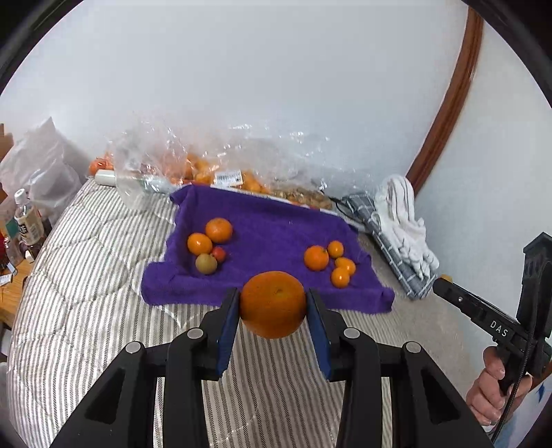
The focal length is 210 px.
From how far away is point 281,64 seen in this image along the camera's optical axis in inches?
14.12

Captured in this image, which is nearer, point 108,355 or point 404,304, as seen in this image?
point 108,355

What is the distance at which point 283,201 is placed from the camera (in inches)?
17.09

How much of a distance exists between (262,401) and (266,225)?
0.972 ft

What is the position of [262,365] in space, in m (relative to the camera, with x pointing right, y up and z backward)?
(-0.012, -0.143, -0.210)

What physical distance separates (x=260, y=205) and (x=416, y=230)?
0.372 metres

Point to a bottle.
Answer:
(28, 220)

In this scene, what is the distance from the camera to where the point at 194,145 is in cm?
41.0

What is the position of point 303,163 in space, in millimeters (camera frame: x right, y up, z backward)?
(74, 181, -479)

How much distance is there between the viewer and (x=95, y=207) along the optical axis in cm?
27.3

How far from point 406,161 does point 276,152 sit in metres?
0.509

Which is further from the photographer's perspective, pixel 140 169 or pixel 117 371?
pixel 140 169

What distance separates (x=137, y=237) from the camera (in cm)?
27.3

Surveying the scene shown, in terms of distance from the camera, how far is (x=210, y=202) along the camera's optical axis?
363mm

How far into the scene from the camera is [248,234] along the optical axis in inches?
14.20

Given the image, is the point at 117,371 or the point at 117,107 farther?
the point at 117,107

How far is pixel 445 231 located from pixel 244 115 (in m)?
0.708

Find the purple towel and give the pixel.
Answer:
(269,237)

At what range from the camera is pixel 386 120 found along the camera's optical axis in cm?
49.9
